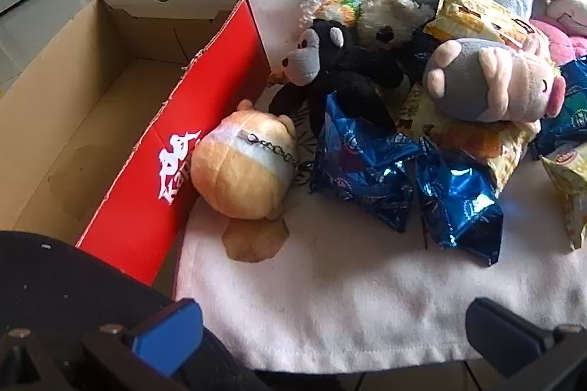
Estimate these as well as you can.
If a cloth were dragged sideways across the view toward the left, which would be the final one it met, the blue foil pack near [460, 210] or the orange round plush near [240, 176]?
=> the orange round plush
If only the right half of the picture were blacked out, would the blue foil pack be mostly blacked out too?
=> yes
